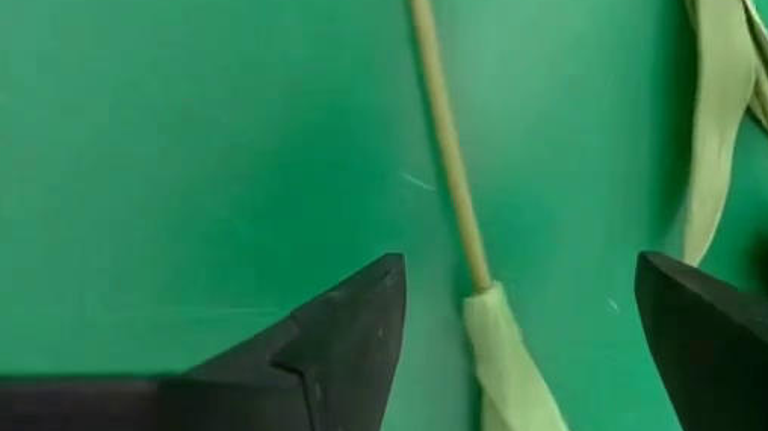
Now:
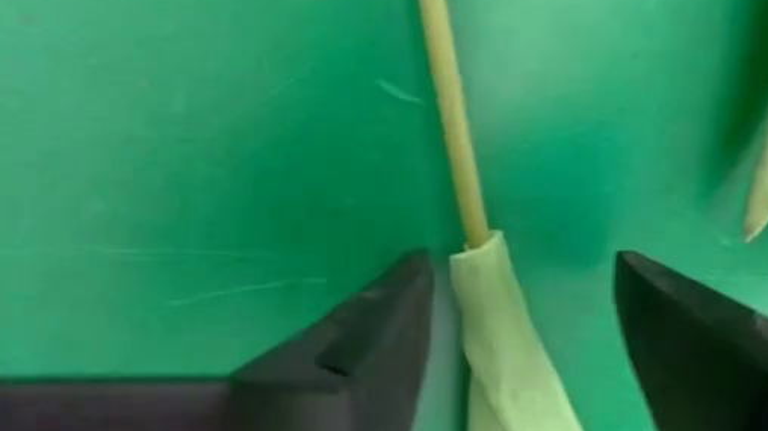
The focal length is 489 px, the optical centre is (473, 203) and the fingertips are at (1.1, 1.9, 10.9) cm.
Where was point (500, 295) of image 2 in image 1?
[504, 331]
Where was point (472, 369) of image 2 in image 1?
[484, 391]
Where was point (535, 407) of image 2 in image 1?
[536, 420]
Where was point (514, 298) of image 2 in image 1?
[515, 335]
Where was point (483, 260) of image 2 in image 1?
[488, 303]
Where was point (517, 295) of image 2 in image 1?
[517, 332]
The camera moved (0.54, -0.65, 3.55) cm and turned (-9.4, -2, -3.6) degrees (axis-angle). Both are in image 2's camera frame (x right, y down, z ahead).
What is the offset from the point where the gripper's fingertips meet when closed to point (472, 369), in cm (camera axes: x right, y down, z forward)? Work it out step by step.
Same point in image 1: (484, 391)
Lens distortion: small
Without the rotation = (484, 391) rotated by (9.4, 2, 3.6) degrees = (491, 305)
Disparity in y = 305 − 369 = -64 px
Pixels from centre = 305 − 203 = 102 px
Depth = (focal length × move down − pixels from centre × move ahead) / disparity = (489 × (-0.65) − 102 × 3.55) / (-64) = (-317.85 − 362.1) / (-64) = -679.95 / (-64) = 10.6 cm
Right of the camera = (x − centre x) × depth / focal length = (472 − 473) × 10.6 / 489 = 0.0 cm
Down from the camera = (y − centre y) × depth / focal length = (369 − 203) × 10.6 / 489 = 3.6 cm
From the fingertips = (right, down, depth) − fingertips = (0.0, 3.6, 10.6) − (1.1, 1.9, 10.9) = (-1.1, 1.7, -0.3) cm
Between the fingers? maybe
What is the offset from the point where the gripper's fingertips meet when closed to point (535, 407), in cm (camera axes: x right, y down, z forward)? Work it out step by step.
Same point in image 1: (536, 420)
Lens distortion: small
Without the rotation = (536, 420) rotated by (9.4, 2, 3.6) degrees = (539, 334)
Disparity in y = 334 − 407 = -73 px
Pixels from centre = 334 − 203 = 131 px
Depth = (focal length × move down − pixels from centre × move ahead) / disparity = (489 × (-0.65) − 131 × 3.55) / (-73) = (-317.85 − 465.05) / (-73) = -782.9 / (-73) = 10.7 cm
Right of the camera = (x − centre x) × depth / focal length = (535 − 473) × 10.7 / 489 = 1.4 cm
Down from the camera = (y − centre y) × depth / focal length = (407 − 203) × 10.7 / 489 = 4.5 cm
From the fingertips = (right, down, depth) − fingertips = (1.4, 4.5, 10.7) − (1.1, 1.9, 10.9) = (0.3, 2.6, -0.2) cm
Between the fingers? no
